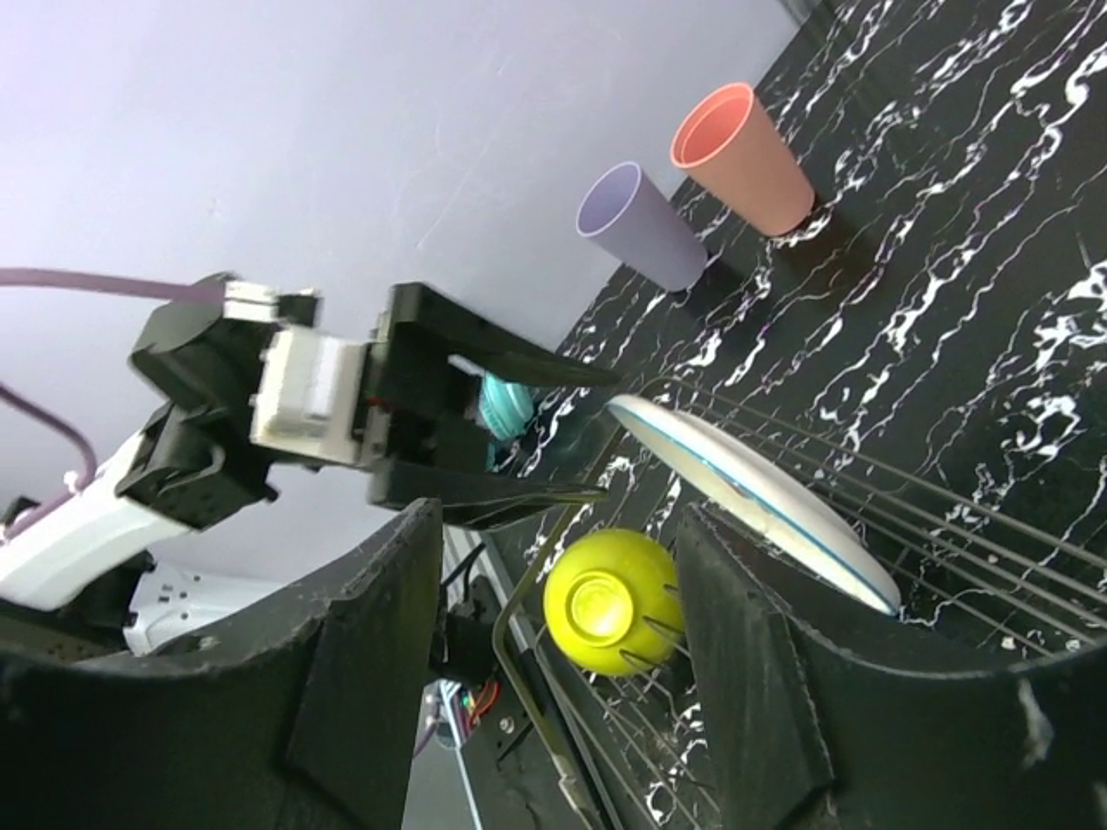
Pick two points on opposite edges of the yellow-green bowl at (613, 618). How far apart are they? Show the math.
Physical span ≈ 10.2 cm
Opposite edges: (601, 532), (622, 675)
Apparent span = √((622 − 601)² + (675 − 532)²) = 145 px
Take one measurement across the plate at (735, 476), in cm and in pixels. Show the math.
Physical span ≈ 17.8 cm
Opposite edges: (625, 394), (900, 598)
Apparent span = √((900 − 625)² + (598 − 394)²) = 342 px
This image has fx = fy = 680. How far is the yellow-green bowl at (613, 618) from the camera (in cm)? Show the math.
Depth = focal length × physical span / apparent span = 680 × 10.2 / 145 = 47.8 cm
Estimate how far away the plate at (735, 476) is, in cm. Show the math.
Depth = focal length × physical span / apparent span = 680 × 17.8 / 342 = 35.4 cm
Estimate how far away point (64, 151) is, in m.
0.62
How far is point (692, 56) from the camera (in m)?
0.78
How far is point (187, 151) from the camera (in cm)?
65.6
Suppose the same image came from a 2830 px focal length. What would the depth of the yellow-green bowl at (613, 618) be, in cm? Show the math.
Depth = focal length × physical span / apparent span = 2830 × 10.2 / 145 = 199.1 cm
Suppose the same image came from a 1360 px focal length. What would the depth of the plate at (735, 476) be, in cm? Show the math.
Depth = focal length × physical span / apparent span = 1360 × 17.8 / 342 = 70.8 cm
